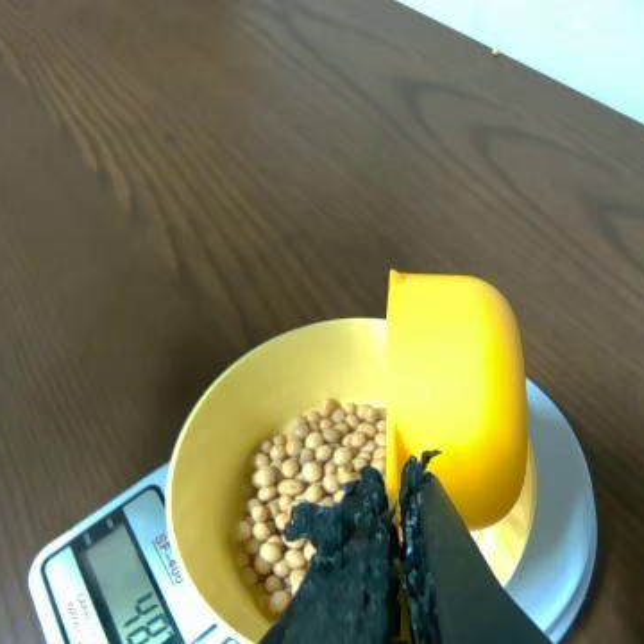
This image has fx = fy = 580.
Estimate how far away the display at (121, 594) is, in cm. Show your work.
Physical span ~ 1.8 cm
Edges: (105, 602), (148, 581)
Span in pixels = sqrt((148 - 105)**2 + (602 - 581)**2) = 48 px
Distance = focal length * physical span / span in pixels = 580 * 1.8 / 48 = 21.8 cm
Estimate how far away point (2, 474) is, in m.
0.282
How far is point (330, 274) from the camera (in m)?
0.359
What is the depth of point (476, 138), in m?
0.444
